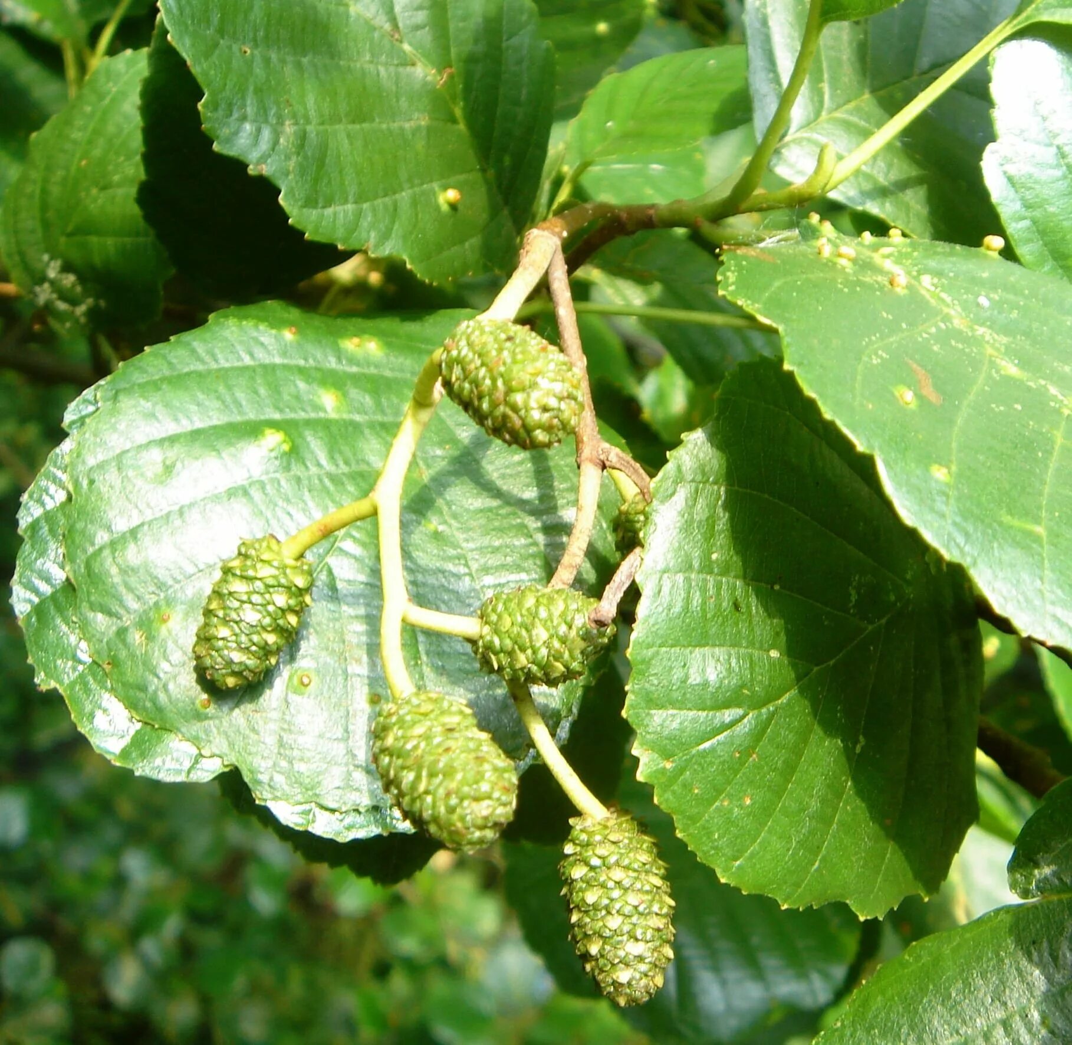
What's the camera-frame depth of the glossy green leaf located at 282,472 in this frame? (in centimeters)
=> Somewhere near 17.2 centimeters.
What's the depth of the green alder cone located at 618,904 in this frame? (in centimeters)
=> Somewhere near 15.3 centimeters.
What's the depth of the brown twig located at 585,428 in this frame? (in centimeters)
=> Somewhere near 16.1 centimeters.
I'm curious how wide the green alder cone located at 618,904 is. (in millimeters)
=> roughly 9 millimeters
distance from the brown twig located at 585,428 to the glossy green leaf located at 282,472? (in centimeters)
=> Estimated: 3.3 centimeters.
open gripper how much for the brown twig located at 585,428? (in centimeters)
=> The brown twig located at 585,428: about 0.2 centimeters.
